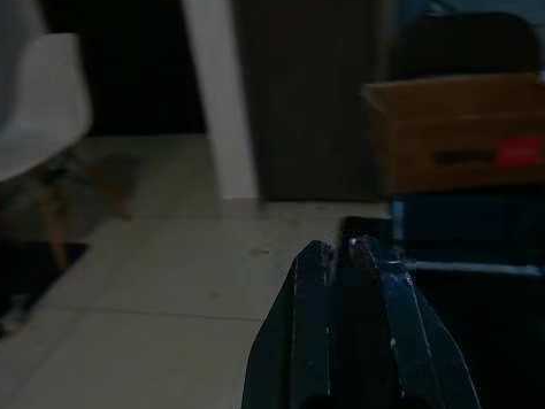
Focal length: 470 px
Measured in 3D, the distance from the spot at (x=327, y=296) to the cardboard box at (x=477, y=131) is 915 millimetres.
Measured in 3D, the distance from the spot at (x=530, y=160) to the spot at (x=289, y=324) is 995 millimetres.
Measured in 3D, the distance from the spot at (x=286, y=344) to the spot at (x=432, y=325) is 24 millimetres.
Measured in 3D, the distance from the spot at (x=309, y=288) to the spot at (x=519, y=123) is 944 millimetres.
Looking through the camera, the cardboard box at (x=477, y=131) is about 887 millimetres away.
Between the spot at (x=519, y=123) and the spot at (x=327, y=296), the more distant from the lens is the spot at (x=519, y=123).
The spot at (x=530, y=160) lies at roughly 913 millimetres from the camera.
